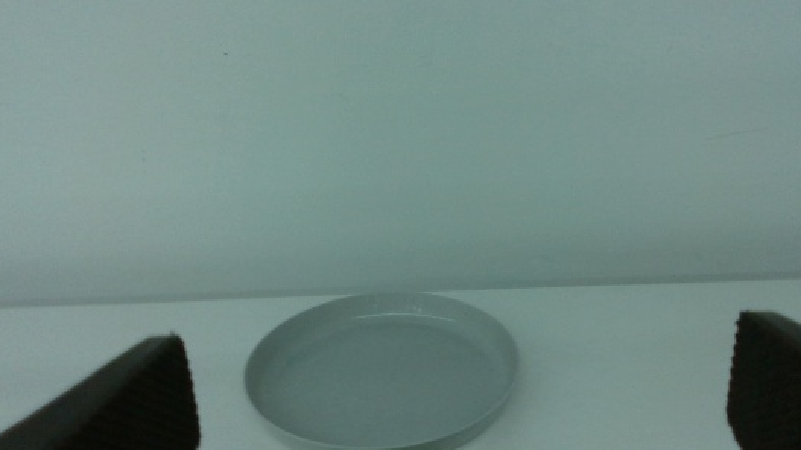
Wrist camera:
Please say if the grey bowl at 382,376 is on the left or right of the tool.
My answer: left.
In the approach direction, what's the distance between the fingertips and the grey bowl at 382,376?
Approx. 12.9 in.
